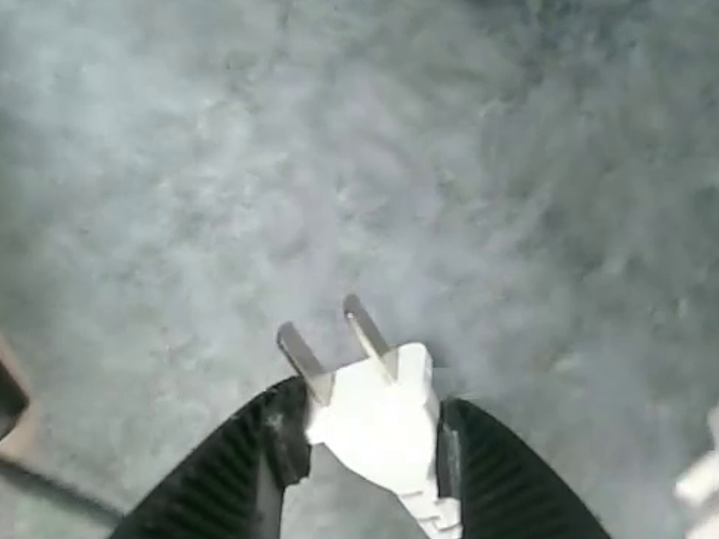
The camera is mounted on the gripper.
Question: how far is the small white two-prong plug at x=384, y=427 from pixel x=471, y=235 in real life
Give it in centimetres. Leave out the unit.
Answer: 4

Question: Pixel x=365, y=325 — depth? Give it in centimetres. Leave out the unit.
Answer: 13

Question: Q: distance between pixel x=279, y=68 and pixel x=365, y=325? Give it in centimetres. Leave out the unit.
Answer: 5

